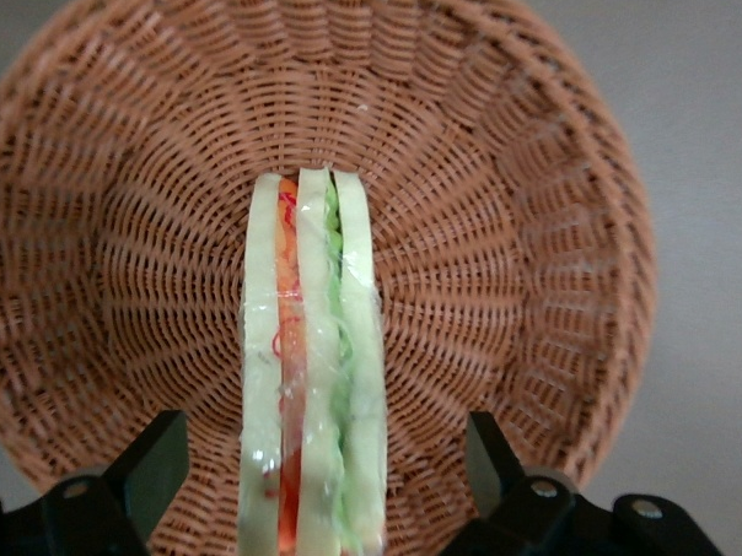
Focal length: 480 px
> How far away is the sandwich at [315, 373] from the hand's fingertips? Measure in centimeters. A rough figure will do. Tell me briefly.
From the fingertips, the distance to the sandwich at [315, 373] comes to 2 cm.
